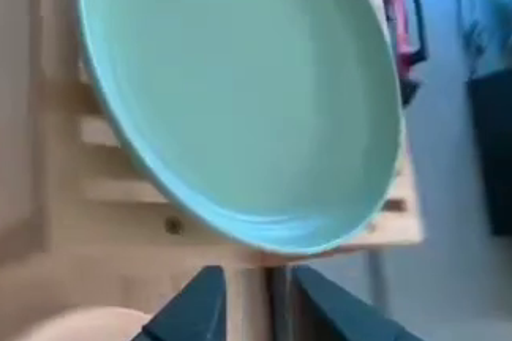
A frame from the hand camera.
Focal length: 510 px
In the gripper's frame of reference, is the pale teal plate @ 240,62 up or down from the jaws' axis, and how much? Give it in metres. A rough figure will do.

up 0.03

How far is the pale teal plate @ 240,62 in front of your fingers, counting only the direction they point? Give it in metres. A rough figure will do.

0.19

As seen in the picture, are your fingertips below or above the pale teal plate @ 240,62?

below

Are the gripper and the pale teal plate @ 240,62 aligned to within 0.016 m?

no

